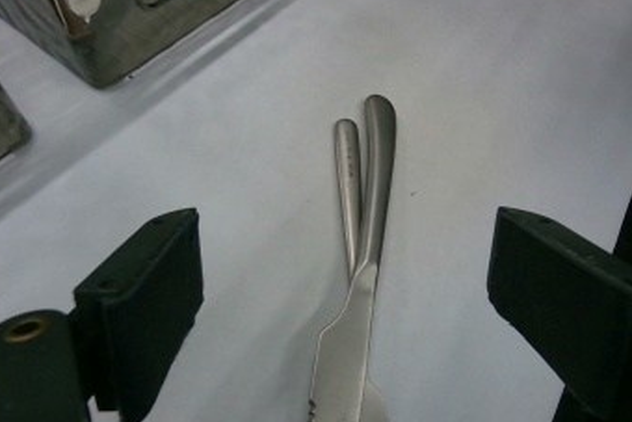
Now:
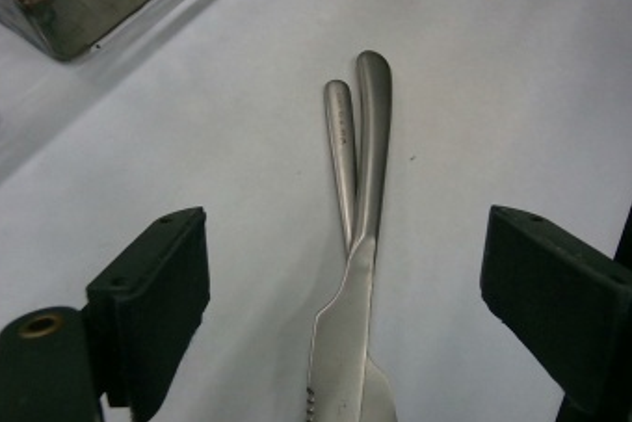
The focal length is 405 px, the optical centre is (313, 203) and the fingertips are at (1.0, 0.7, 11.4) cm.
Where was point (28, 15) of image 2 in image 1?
[75, 46]
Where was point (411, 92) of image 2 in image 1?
[414, 133]
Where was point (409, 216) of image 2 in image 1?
[409, 246]
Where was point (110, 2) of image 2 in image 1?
[146, 39]
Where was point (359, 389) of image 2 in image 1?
[358, 404]
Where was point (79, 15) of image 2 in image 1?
[117, 49]
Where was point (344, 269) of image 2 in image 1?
[347, 291]
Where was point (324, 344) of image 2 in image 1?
[326, 361]
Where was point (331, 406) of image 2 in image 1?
[331, 419]
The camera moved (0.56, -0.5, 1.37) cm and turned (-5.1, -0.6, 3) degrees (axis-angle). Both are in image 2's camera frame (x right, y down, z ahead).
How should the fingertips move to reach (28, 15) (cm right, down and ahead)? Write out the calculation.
Match in image 1: (75, 46)
Lens distortion: small
Without the rotation = (75, 46) rotated by (5.1, 0.6, -3) degrees = (63, 17)
Shift in x = 63 - 28 = 35 px
Pixels from centre = 63 - 313 = -250 px
Depth = (focal length · move right - pixels from centre · move ahead) / shift = (405 · 0.56 - (-250) · 1.37) / 35 = (226.8 - (-342.5)) / 35 = 569.3 / 35 = 16.3 cm
Right of the camera ≈ -11.6 cm
Down from the camera ≈ -7.7 cm
From the fingertips = (right, down, depth) - fingertips = (-11.6, -7.7, 16.3) - (1.0, 0.7, 11.4) = (-12.6, -8.4, 4.9) cm
Between the fingers? no
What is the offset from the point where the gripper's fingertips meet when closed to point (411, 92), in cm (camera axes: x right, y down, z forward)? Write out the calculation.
Match in image 1: (414, 133)
Lens distortion: small
Without the rotation = (414, 133) rotated by (5.1, 0.6, -3) degrees = (416, 89)
Shift in x = 416 - 411 = 5 px, too small to triangulate
Depth by eye ≈ 21.0 cm
Right of the camera = (x - centre x) · depth / focal length = (411 - 313) · 21.0 / 405 = 5.1 cm
Down from the camera = (y - centre y) · depth / focal length = (92 - 203) · 21.0 / 405 = -5.8 cm
From the fingertips = (right, down, depth) - fingertips = (5.1, -5.8, 21.0) - (1.0, 0.7, 11.4) = (4.1, -6.5, 9.6) cm
Between the fingers? no
